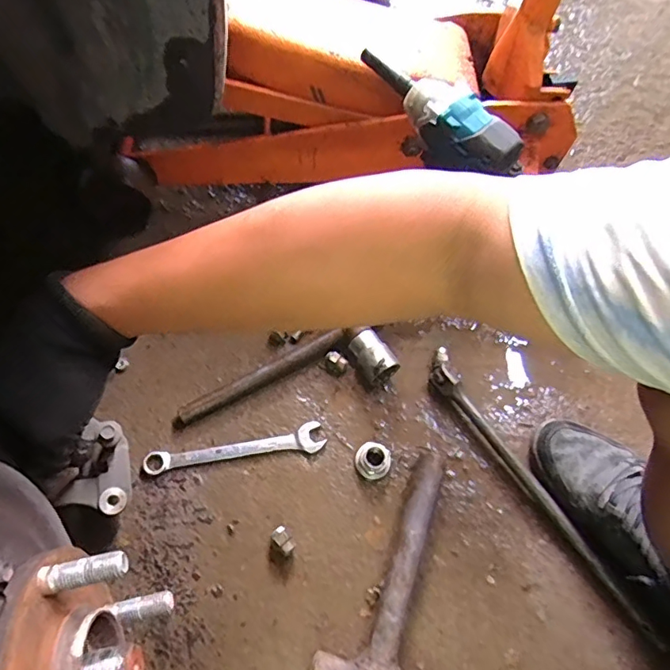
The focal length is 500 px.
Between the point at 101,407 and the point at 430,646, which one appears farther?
the point at 101,407

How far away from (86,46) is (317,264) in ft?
0.62

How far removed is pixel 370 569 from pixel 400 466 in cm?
11.5

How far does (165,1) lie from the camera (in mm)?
256

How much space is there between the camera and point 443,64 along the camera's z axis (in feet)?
2.06

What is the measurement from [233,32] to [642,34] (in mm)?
770

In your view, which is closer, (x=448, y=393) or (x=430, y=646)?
(x=430, y=646)

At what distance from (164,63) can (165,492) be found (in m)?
0.44

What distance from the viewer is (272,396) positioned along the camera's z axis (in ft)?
2.01

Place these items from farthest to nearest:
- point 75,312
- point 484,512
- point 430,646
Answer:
point 484,512 → point 430,646 → point 75,312

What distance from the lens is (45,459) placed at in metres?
0.31

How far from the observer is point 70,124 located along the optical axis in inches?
13.50

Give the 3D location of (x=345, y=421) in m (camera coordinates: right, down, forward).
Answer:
(0.013, 0.104, 0.604)

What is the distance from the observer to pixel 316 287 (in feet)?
0.91

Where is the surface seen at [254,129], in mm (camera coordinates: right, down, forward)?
(-115, -294, 721)

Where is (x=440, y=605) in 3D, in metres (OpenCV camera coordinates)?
(0.111, 0.283, 0.527)

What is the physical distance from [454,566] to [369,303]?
388 millimetres

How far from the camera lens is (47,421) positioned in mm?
293

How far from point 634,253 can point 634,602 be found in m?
0.48

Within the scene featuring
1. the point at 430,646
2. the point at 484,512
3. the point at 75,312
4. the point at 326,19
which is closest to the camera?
the point at 75,312

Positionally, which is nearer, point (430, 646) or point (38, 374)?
point (38, 374)

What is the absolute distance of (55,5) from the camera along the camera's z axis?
274mm

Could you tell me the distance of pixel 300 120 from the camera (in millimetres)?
637
